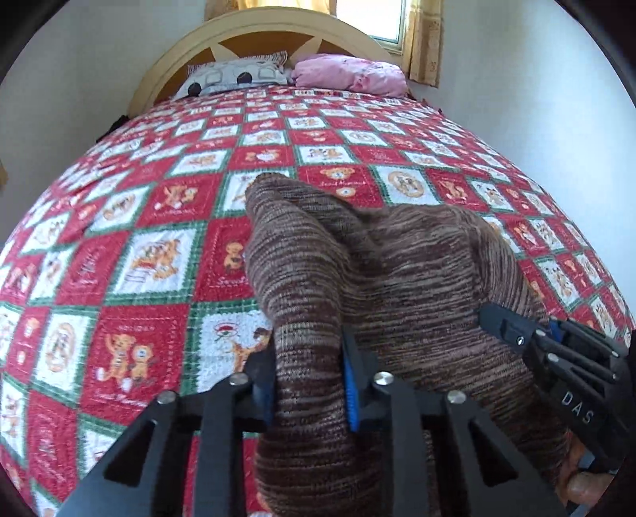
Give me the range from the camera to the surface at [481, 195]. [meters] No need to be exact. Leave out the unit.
0.32
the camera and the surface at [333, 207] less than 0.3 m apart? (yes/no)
yes
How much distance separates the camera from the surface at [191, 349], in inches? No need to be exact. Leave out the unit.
6
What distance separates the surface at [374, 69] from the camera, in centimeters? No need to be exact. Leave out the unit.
87
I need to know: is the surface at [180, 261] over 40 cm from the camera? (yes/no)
no
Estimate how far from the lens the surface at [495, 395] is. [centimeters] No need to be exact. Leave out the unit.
10
